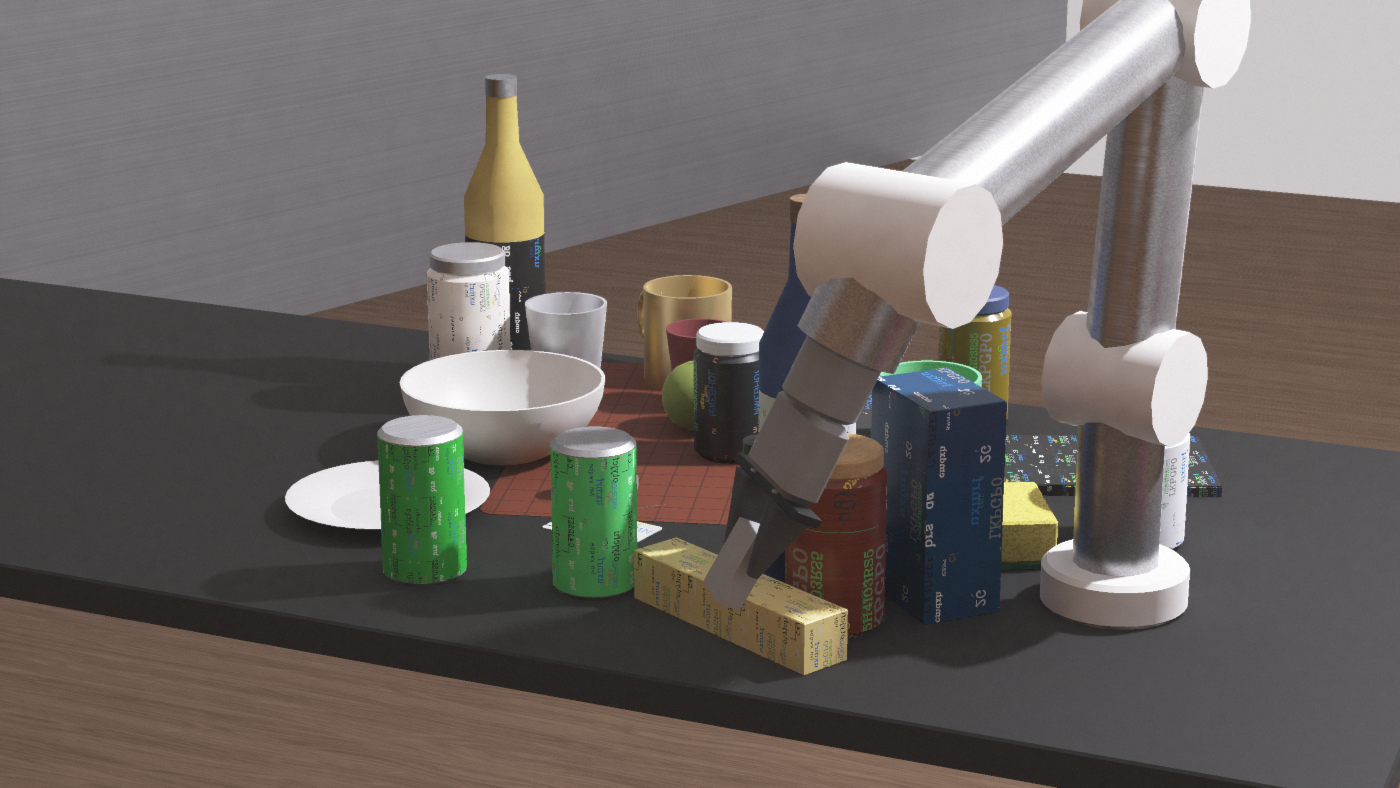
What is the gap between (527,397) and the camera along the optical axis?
239.4 cm

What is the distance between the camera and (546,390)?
2390mm

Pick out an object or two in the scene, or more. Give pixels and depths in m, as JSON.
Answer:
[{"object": "can", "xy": [422, 500], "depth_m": 1.999}, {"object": "bowl", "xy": [506, 390], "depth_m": 2.397}]

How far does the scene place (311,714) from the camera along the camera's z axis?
3607 mm

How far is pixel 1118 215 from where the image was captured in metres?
1.887

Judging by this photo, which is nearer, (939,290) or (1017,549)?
(939,290)

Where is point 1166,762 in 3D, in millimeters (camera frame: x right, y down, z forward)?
(310, 245, 1726)

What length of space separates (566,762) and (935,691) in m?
1.685

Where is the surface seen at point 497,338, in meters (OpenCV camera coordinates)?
(-0.189, -0.052, 2.419)

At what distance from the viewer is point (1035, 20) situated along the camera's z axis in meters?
7.280

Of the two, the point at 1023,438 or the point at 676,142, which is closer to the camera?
the point at 1023,438

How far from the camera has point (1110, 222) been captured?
1.894m

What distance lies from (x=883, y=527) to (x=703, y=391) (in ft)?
1.323

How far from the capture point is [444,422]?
2025 mm

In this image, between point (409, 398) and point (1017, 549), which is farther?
point (409, 398)

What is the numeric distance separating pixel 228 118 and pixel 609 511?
3481mm

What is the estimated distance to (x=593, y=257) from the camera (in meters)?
5.991

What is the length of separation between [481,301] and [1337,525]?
2.609 ft
